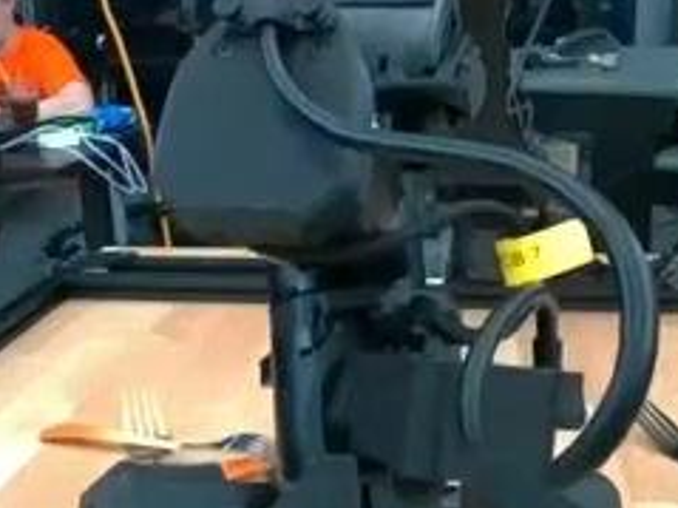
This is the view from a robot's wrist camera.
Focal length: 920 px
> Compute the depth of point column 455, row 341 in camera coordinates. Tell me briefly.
About 308 mm from the camera.
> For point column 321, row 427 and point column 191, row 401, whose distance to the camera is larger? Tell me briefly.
Point column 191, row 401 is further away.
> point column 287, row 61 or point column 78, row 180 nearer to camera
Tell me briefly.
Going with point column 287, row 61.
